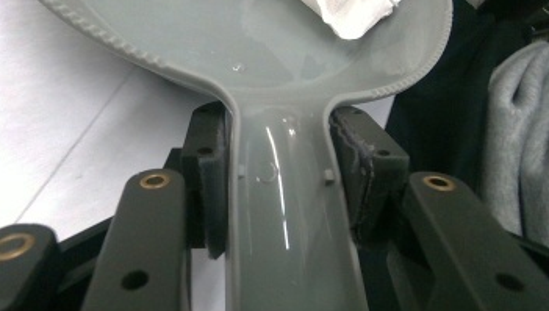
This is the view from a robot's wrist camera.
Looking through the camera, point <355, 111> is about 10.9cm away.
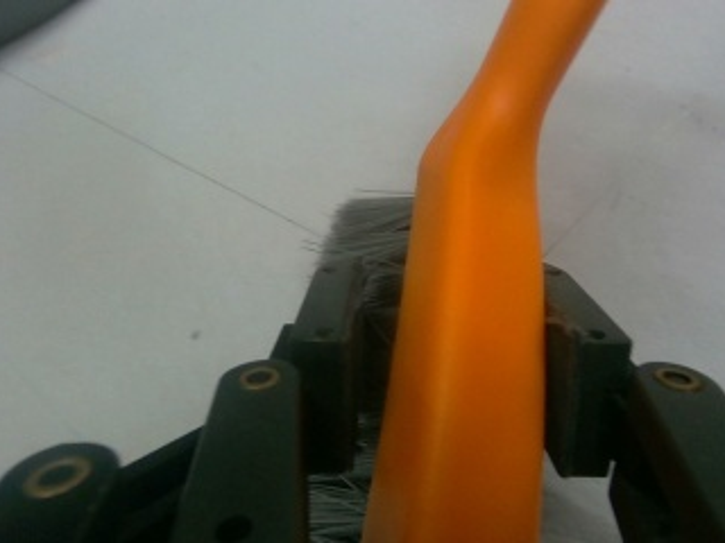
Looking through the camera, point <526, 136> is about 9.4cm away.
